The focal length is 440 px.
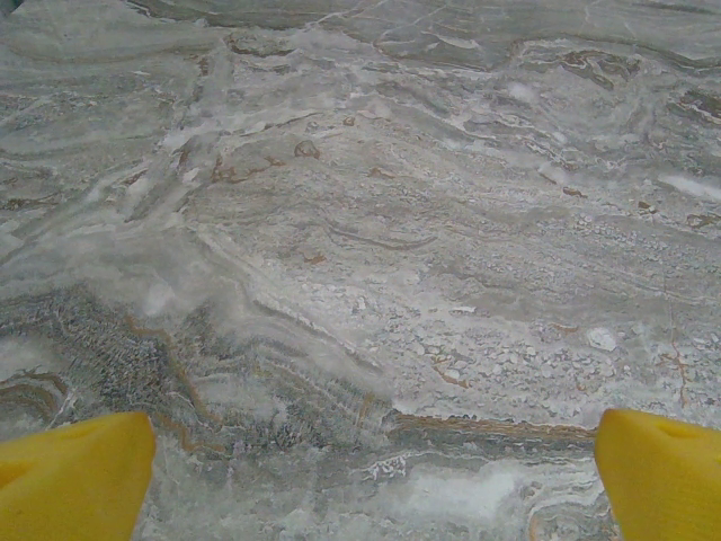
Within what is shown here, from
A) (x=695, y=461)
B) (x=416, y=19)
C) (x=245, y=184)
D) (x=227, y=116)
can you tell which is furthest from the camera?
(x=416, y=19)

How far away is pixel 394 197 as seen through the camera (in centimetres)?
21.7

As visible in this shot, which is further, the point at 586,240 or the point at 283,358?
the point at 586,240

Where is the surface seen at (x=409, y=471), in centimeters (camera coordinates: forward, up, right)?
(14.2, -6.5, 1.4)

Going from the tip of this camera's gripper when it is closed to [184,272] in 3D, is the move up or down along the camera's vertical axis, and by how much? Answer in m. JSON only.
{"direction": "up", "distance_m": 0.035}

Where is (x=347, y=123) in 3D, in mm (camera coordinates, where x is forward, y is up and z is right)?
(253, 85, -11)

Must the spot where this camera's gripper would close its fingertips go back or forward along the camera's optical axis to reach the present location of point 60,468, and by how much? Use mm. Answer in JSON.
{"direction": "back", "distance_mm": 25}

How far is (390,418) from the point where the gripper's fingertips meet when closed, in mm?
62

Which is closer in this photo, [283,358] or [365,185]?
[283,358]

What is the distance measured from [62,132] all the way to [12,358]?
0.145m

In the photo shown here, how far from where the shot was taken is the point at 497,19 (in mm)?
335

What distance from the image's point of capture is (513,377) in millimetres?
161

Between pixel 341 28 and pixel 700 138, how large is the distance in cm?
24.3

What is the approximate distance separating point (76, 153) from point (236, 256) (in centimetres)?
12.1

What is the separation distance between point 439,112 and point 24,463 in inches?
9.76

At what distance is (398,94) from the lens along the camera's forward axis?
0.272 meters

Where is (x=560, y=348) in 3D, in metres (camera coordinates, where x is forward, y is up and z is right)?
(0.168, -0.030, 0.074)

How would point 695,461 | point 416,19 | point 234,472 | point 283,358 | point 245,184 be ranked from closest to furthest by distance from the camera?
point 695,461
point 234,472
point 283,358
point 245,184
point 416,19

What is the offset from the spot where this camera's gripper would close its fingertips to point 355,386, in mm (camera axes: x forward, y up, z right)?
(66, -6, -5)

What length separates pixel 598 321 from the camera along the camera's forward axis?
176 millimetres

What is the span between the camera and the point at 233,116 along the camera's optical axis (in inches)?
10.11

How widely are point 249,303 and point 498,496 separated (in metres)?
0.114

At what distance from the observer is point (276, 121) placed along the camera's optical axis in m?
0.254

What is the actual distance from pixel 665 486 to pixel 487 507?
7.4cm

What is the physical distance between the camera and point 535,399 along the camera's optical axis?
0.513ft

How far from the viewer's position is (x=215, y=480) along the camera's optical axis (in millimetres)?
140

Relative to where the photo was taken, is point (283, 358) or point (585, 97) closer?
point (283, 358)
